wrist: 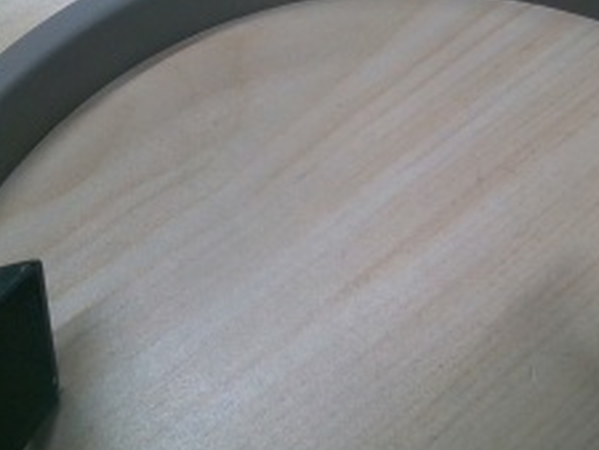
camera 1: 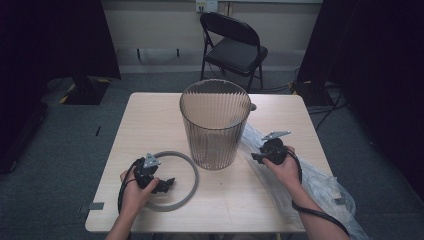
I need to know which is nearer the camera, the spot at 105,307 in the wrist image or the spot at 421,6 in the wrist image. The spot at 105,307 in the wrist image
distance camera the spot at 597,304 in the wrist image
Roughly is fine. About 4 inches
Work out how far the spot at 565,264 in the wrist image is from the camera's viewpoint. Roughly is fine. About 4 inches
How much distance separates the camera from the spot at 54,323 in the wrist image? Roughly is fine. About 4 inches
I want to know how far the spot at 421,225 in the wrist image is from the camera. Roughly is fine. About 4 inches
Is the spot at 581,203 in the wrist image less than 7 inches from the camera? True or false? True
